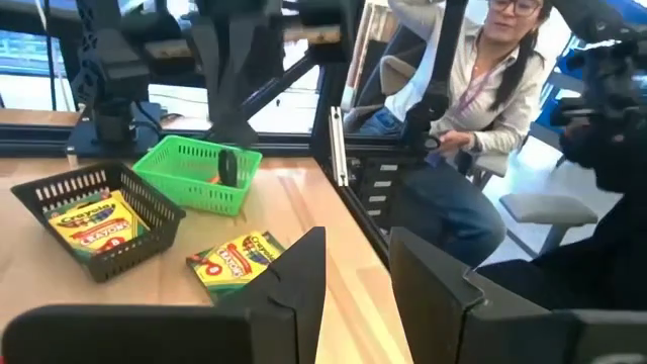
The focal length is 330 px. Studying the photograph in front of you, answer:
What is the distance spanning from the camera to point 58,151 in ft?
1.625

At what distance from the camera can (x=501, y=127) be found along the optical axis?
1145 mm

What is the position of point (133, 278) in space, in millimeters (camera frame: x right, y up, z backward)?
(-210, -102, -354)

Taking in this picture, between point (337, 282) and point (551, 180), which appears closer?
point (337, 282)

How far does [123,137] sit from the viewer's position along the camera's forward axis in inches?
20.45

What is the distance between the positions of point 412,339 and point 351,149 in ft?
2.084

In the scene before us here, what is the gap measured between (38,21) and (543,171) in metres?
3.427

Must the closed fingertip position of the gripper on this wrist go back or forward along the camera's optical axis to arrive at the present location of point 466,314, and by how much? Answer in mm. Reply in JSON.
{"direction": "back", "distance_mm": 51}

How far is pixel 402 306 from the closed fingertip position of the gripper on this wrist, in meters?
0.027

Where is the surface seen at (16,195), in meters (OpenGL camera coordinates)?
(-0.335, -0.011, -0.350)

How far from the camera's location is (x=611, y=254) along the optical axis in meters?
0.659

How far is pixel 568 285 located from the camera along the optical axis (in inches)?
28.23

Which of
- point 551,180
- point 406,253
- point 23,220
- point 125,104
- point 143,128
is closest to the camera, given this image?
point 406,253

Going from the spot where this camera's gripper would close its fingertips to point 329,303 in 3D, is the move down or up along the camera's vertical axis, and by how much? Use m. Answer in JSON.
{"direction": "down", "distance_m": 0.119}

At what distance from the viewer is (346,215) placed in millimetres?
536

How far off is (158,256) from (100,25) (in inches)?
12.52

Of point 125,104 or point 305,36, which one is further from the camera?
point 125,104

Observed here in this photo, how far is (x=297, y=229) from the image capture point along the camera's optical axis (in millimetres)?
481

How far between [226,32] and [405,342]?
0.355 m

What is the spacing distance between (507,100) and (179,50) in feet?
3.580

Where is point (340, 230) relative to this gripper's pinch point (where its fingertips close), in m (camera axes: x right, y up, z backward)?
(0.010, -0.049, -0.391)

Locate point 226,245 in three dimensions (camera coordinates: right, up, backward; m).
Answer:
(-0.125, -0.075, -0.408)

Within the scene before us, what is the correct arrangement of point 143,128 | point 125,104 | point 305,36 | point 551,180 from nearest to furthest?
point 305,36, point 125,104, point 143,128, point 551,180

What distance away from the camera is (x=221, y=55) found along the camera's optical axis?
25.3 centimetres

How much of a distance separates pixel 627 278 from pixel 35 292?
90.1cm

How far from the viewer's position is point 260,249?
0.415 m

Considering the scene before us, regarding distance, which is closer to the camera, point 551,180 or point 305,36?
point 305,36
